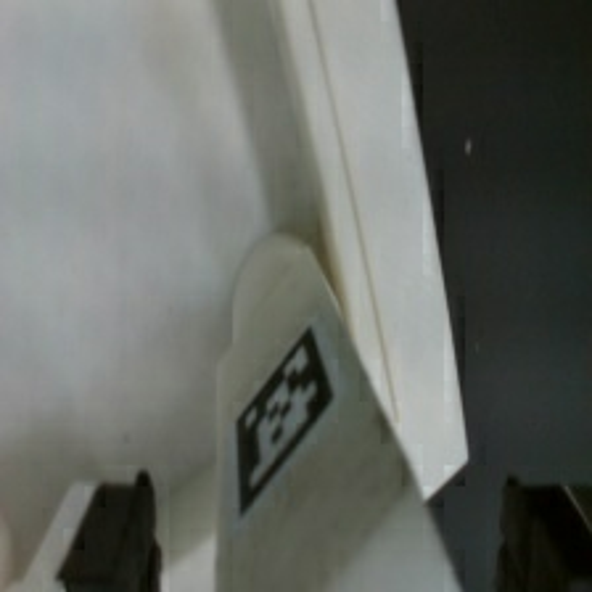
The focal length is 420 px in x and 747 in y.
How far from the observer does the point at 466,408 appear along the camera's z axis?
168 mm

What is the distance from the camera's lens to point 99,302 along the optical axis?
0.130 m

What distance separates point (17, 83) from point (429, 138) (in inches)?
5.02

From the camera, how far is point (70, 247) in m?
0.125

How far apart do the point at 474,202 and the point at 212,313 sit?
97 millimetres

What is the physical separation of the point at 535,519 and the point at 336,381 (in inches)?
1.50

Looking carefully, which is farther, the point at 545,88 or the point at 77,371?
the point at 545,88

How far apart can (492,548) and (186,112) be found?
16.2cm

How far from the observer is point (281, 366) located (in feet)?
0.287

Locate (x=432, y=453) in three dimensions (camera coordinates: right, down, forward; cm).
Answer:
(4.2, 2.9, 13.3)

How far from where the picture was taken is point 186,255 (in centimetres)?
13.2

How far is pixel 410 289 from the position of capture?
0.122 m

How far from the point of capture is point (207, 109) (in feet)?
0.416

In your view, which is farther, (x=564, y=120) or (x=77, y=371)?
(x=564, y=120)

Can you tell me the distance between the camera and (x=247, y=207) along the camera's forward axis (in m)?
0.133

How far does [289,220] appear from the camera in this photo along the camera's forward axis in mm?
136

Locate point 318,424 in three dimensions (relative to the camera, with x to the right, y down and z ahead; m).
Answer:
(0.003, 0.012, 0.069)

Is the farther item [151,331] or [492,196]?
[492,196]

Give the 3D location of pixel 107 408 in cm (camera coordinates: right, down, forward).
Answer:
(-6.2, 2.1, 13.5)

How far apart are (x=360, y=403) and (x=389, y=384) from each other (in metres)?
0.064

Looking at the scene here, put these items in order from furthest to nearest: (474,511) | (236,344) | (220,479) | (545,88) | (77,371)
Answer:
(474,511)
(545,88)
(77,371)
(236,344)
(220,479)

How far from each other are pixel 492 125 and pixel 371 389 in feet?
0.365

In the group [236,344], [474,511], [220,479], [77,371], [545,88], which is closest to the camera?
[220,479]
